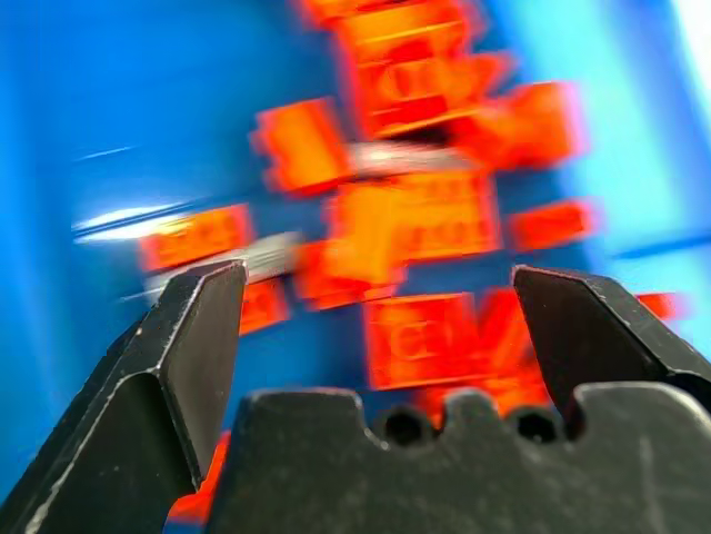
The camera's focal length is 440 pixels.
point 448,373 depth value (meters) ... 0.144
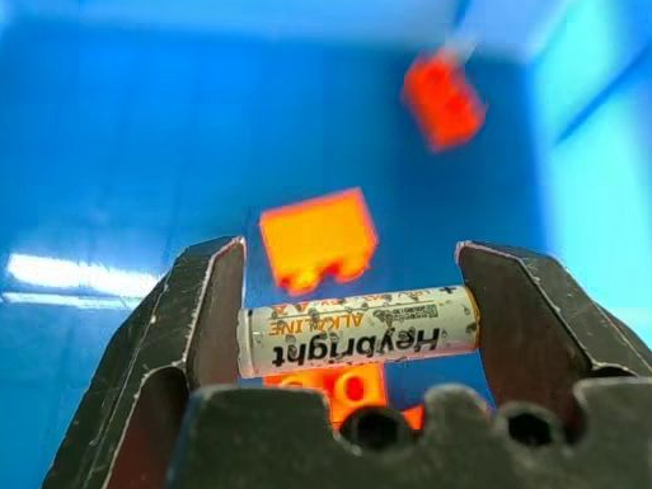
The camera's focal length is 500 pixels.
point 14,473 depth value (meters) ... 0.148
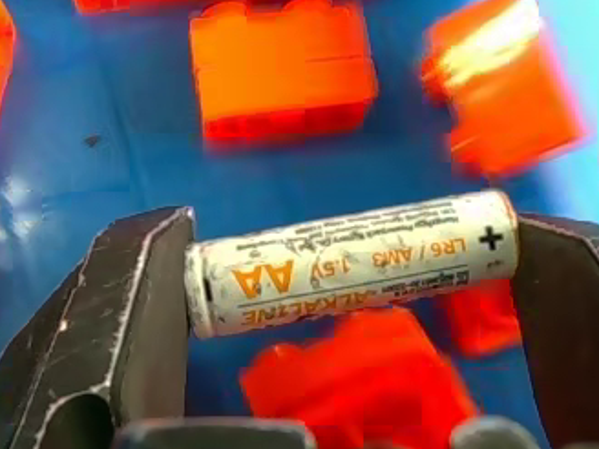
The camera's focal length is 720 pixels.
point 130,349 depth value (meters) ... 0.068
